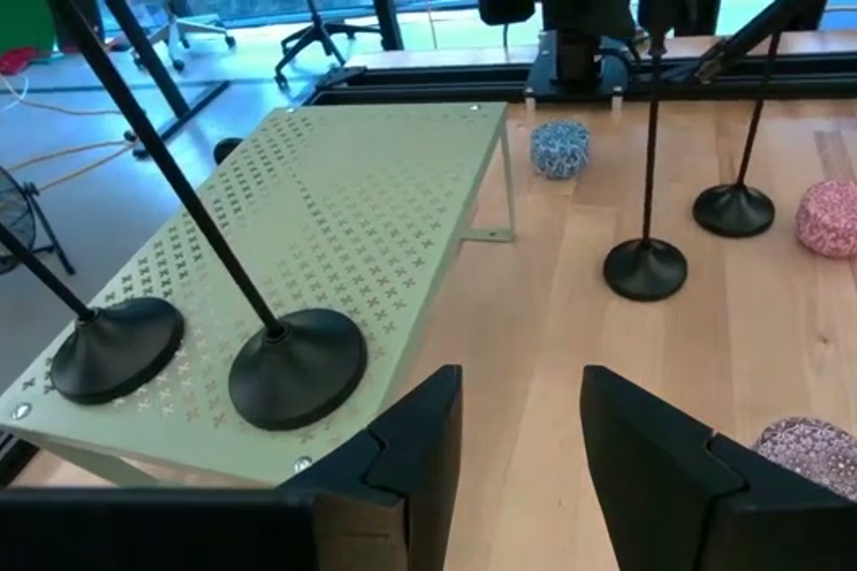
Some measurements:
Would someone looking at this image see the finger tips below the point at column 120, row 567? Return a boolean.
False
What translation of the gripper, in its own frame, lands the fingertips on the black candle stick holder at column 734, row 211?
Right 22.7 centimeters / down 3.3 centimeters / forward 37.5 centimeters
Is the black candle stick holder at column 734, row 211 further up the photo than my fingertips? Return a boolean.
True
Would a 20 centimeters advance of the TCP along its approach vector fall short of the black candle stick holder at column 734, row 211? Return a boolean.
True
